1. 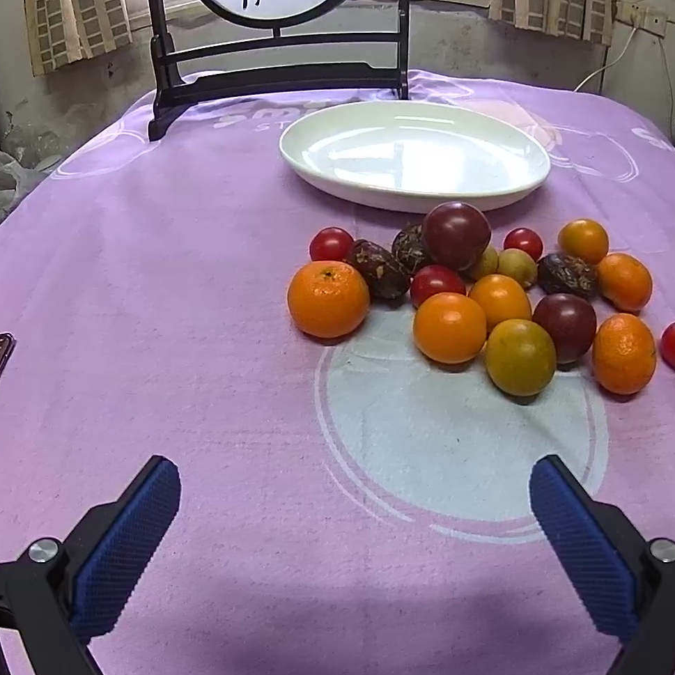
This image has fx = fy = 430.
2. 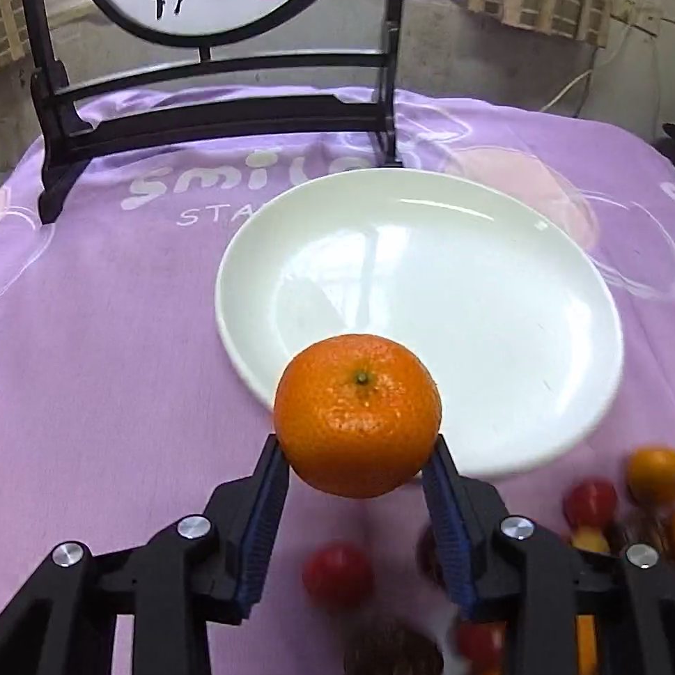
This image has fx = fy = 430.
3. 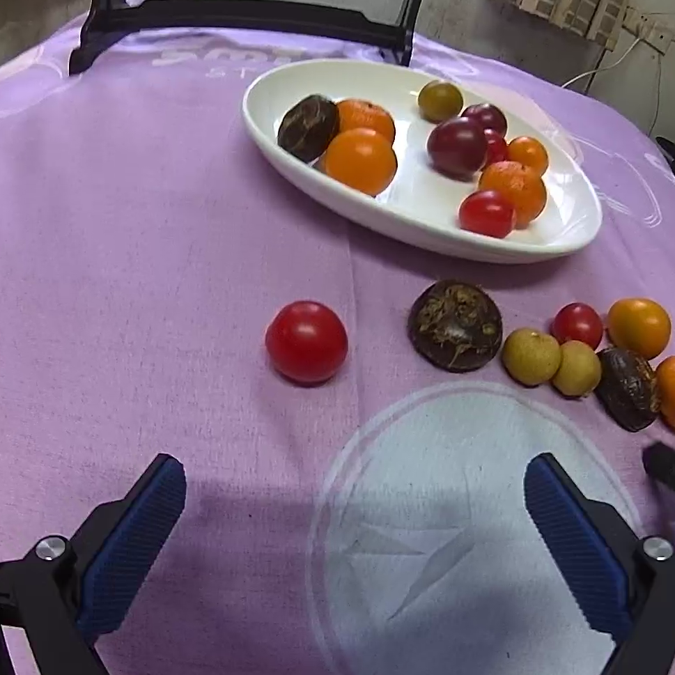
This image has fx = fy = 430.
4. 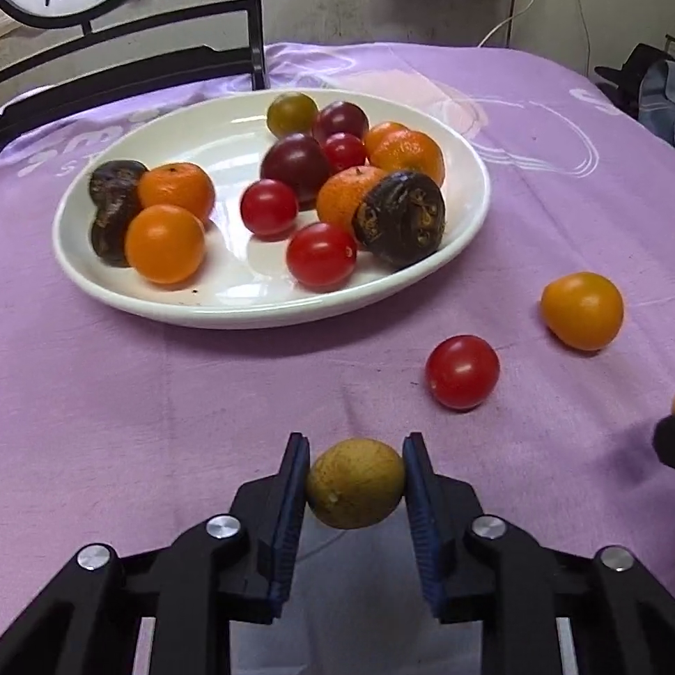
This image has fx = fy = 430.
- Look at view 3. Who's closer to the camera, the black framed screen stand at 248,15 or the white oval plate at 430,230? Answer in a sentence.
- For the black framed screen stand at 248,15 versus the white oval plate at 430,230, closer to the camera is the white oval plate.
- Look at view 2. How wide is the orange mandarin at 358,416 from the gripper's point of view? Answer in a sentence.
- To grasp the orange mandarin at 358,416, the gripper must open about 4.4 centimeters.
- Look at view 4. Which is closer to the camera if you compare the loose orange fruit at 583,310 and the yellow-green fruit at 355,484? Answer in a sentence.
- Between the loose orange fruit at 583,310 and the yellow-green fruit at 355,484, the one that comes first in depth is the yellow-green fruit.
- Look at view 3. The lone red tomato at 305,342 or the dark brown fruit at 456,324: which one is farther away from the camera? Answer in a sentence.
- In terms of distance to the camera, between the lone red tomato at 305,342 and the dark brown fruit at 456,324 the larger belongs to the dark brown fruit.
